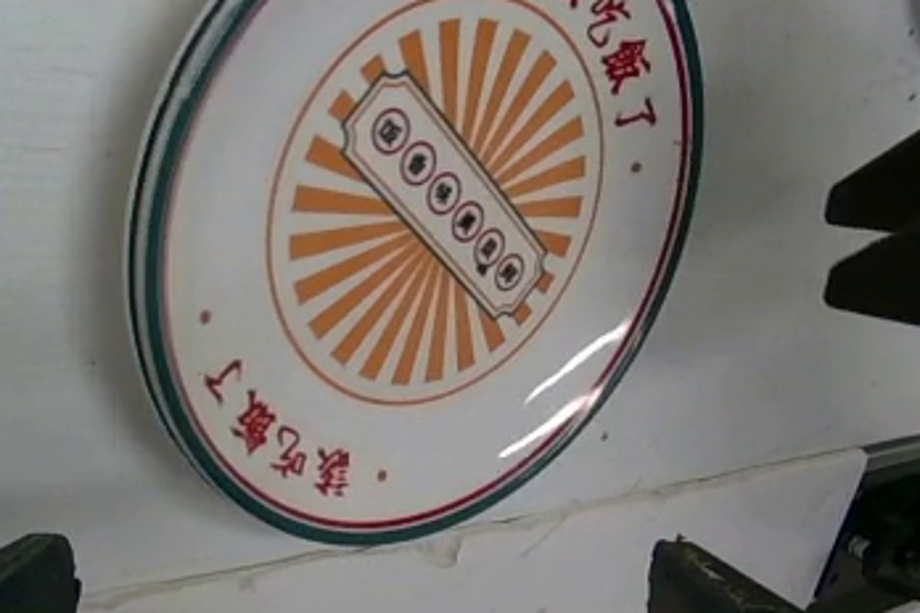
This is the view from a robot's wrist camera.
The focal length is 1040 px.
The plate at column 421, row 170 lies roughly 15cm from the fingertips.
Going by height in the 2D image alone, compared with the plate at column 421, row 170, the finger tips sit lower.
